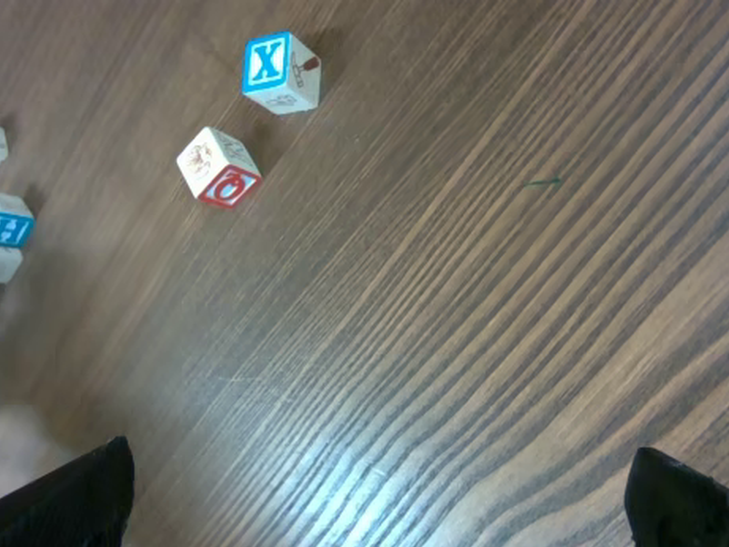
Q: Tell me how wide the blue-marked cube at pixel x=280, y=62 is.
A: 0.04 m.
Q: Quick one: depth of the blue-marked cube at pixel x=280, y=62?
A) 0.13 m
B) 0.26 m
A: B)
